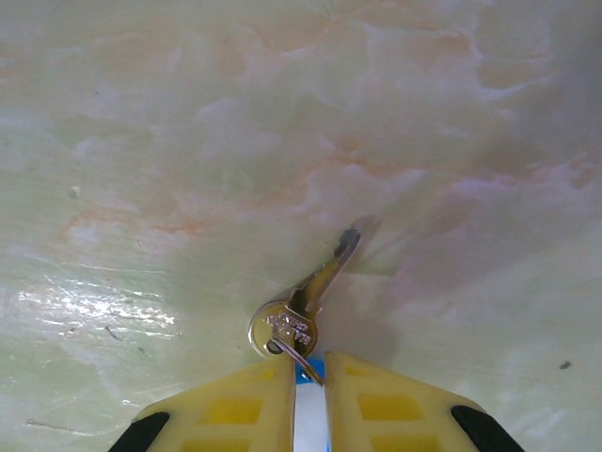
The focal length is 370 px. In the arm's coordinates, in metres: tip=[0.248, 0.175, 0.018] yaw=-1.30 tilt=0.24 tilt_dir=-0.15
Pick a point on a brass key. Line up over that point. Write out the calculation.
Brass key: pixel (299, 315)
Going straight down, the gripper lands at: (307, 354)
Offset right in the picture ≈ -0.002 m
Offset up in the picture ≈ 0.012 m
Picture right, in the arm's axes = (cos(yaw), sin(yaw)) = (cos(-1.30), sin(-1.30)) = (0.267, -0.964)
Picture up, in the arm's axes = (-sin(yaw), cos(yaw)) = (0.964, 0.267)
Move = offset right × picture right + offset up × picture up = -0.002 × (0.267, -0.964) + 0.012 × (0.964, 0.267) = (0.011, 0.005) m
New position = tip + move = (0.248, 0.175) + (0.011, 0.005) = (0.259, 0.180) m
Length of the move = √(0.011² + 0.005²) = 0.012 m
Lined up to begin with (within 0.02 m)? 0.012 < 0.02, so yes
